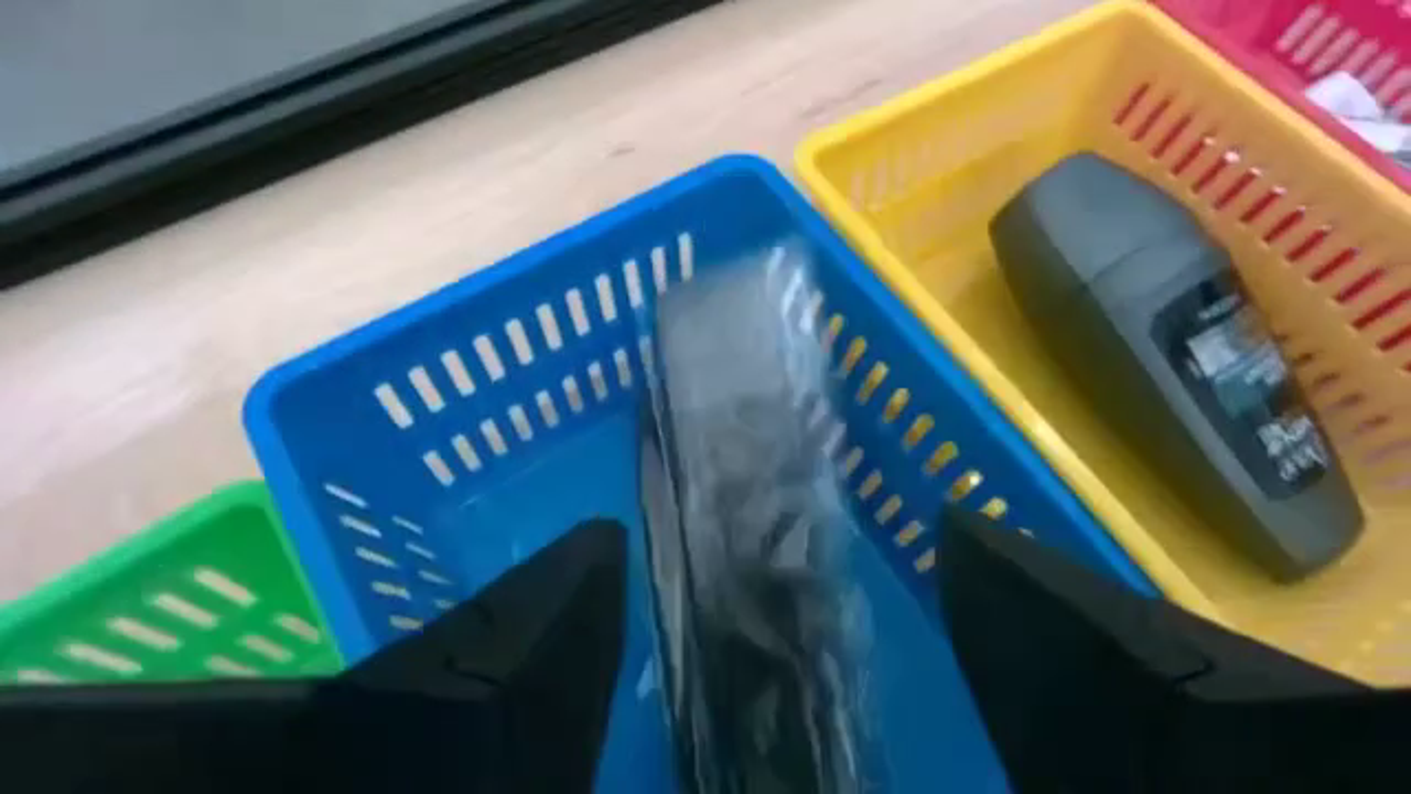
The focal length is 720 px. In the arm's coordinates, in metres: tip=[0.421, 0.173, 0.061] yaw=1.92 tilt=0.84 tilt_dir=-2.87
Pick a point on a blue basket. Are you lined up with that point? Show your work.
Blue basket: at (442, 378)
Where the gripper would land if it went straight down: (756, 569)
Error right in the picture ≈ -0.064 m
Error up in the picture ≈ 0.038 m
Picture right, in the arm's axes = (cos(yaw), sin(yaw)) = (cos(1.92), sin(1.92)) = (-0.342, 0.940)
Picture up, in the arm's axes = (-sin(yaw), cos(yaw)) = (-0.940, -0.342)
Move = error right × picture right + error up × picture up = -0.064 × (-0.342, 0.940) + 0.038 × (-0.940, -0.342) = (-0.014, -0.073) m
Target = tip + move = (0.421, 0.173) + (-0.014, -0.073) = (0.407, 0.100) m
Distance to move = √((-0.014)² + (-0.073)²) = 0.074 m
Lined up (within 0.02 m)? 0.074 ≥ 0.02, so no
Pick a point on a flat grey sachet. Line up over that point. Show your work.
Flat grey sachet: at (739, 462)
Where the gripper would land if it went straight down: (756, 569)
Error right in the picture ≈ -0.004 m
Error up in the picture ≈ 0.019 m
Picture right, in the arm's axes = (cos(yaw), sin(yaw)) = (cos(1.92), sin(1.92)) = (-0.342, 0.940)
Picture up, in the arm's axes = (-sin(yaw), cos(yaw)) = (-0.940, -0.342)
Move = error right × picture right + error up × picture up = -0.004 × (-0.342, 0.940) + 0.019 × (-0.940, -0.342) = (-0.016, -0.010) m
Target = tip + move = (0.421, 0.173) + (-0.016, -0.010) = (0.405, 0.163) m
Distance to move = √((-0.016)² + (-0.010)²) = 0.019 m
Lined up already (within 0.02 m)? 0.019 < 0.02, so yes
